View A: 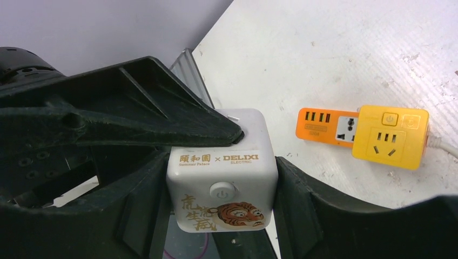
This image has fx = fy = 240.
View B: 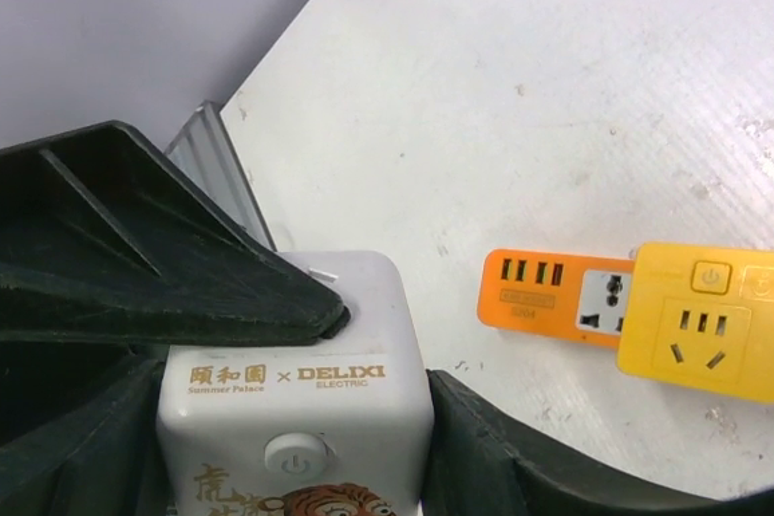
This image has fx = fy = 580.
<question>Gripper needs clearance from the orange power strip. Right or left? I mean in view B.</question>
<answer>Left</answer>
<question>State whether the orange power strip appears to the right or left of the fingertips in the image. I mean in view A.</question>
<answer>Right</answer>
